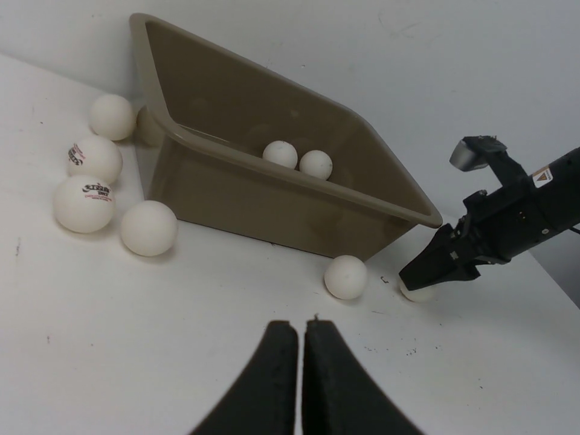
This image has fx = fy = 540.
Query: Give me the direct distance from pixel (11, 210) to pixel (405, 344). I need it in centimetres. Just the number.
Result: 35.7
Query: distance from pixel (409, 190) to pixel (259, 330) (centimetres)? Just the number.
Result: 25.4
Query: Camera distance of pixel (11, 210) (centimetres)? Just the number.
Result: 36.9
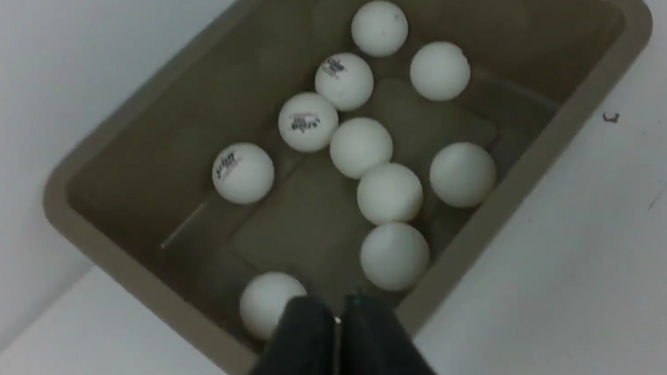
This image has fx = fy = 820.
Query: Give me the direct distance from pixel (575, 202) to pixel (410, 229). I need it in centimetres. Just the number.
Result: 11.0
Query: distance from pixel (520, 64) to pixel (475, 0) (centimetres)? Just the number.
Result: 5.1
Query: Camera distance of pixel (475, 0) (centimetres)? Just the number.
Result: 52.2
